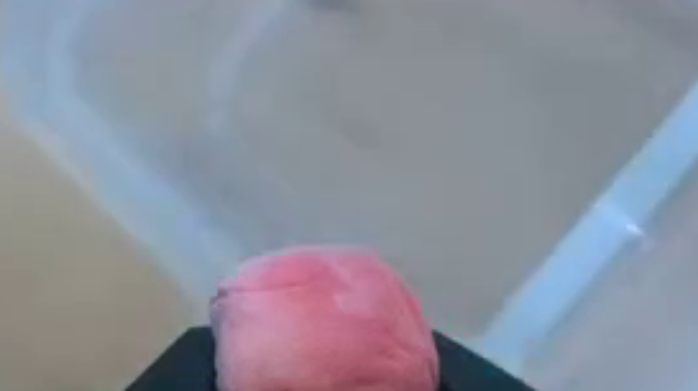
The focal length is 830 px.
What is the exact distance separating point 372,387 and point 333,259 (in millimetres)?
19

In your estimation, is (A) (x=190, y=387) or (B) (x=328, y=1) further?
(B) (x=328, y=1)

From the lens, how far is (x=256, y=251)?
0.232m

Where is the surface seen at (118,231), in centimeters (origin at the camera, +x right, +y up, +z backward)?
(-6.8, -1.1, -23.7)

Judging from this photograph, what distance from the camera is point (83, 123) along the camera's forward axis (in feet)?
0.792

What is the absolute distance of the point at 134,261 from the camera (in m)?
0.236

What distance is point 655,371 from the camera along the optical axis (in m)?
0.219

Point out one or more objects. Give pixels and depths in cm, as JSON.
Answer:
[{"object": "pink fruit", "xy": [320, 382], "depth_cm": 8.4}]

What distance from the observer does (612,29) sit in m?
0.230

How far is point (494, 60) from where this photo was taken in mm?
232

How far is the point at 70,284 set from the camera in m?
0.237

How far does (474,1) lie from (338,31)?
3.8 centimetres

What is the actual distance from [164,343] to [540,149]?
0.117 m

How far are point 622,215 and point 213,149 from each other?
0.367 ft

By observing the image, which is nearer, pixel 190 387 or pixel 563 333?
pixel 190 387

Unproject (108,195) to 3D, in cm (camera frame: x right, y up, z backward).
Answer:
(-7.1, 0.0, -23.9)

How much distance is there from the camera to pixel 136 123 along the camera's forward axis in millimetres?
240
